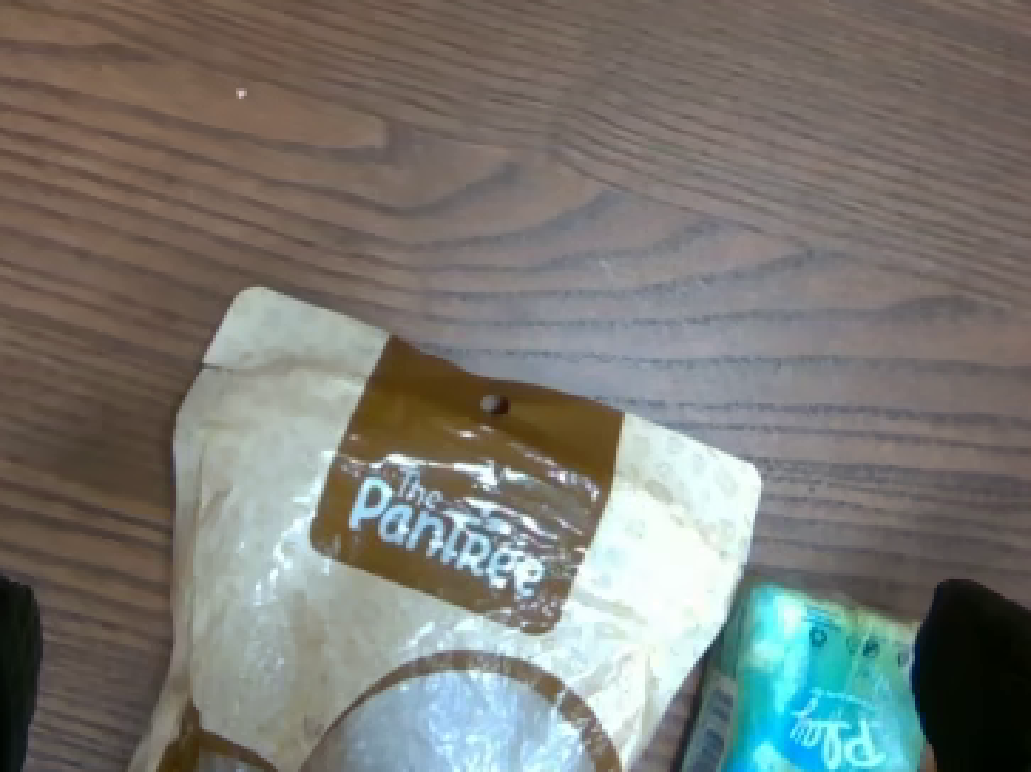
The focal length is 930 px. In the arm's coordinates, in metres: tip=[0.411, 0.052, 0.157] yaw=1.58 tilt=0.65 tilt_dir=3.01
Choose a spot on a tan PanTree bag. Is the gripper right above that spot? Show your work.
Tan PanTree bag: pixel (441, 608)
Where the gripper would land: (407, 530)
Gap right in the picture ≈ 0.008 m
Gap up in the picture ≈ -0.019 m
Picture right, in the arm's axes = (cos(yaw), sin(yaw)) = (cos(1.58), sin(1.58)) = (-0.009, 1.000)
Picture up, in the arm's axes = (-sin(yaw), cos(yaw)) = (-1.000, -0.009)
Move = gap right * picture right + gap up * picture up = 0.008 * (-0.009, 1.000) + (-0.019) * (-1.000, -0.009) = (0.019, 0.008) m
Goal = tip + move = (0.411, 0.052) + (0.019, 0.008) = (0.430, 0.060) m
Distance to move = sqrt(0.019^2 + 0.008^2) = 0.021 m
Lined up (within 0.02 m)? 0.021 >= 0.02, so no
